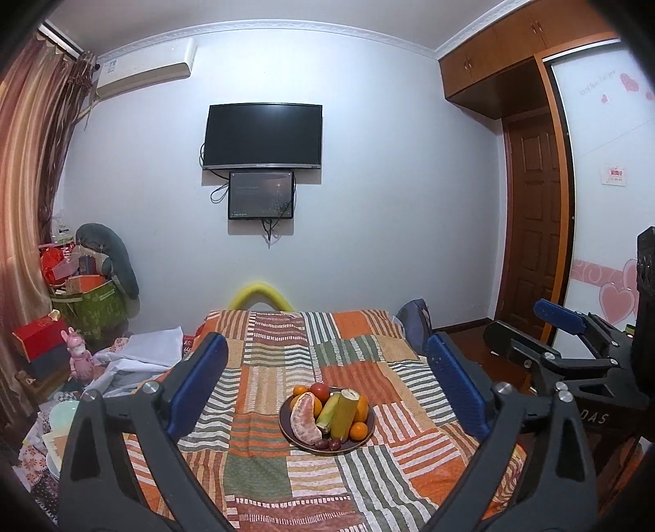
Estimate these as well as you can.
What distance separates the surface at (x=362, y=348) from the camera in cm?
72.7 centimetres.
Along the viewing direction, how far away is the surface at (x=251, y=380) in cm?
55.4 centimetres.
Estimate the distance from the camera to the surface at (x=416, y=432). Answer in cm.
40.7 centimetres.
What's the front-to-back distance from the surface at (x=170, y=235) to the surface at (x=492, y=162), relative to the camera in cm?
43.6 centimetres.
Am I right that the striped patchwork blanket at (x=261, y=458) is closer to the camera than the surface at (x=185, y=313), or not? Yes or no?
Yes.
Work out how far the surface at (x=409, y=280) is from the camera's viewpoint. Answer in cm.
181.1 centimetres.
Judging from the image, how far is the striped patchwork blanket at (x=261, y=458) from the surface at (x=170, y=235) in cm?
148.0 centimetres.
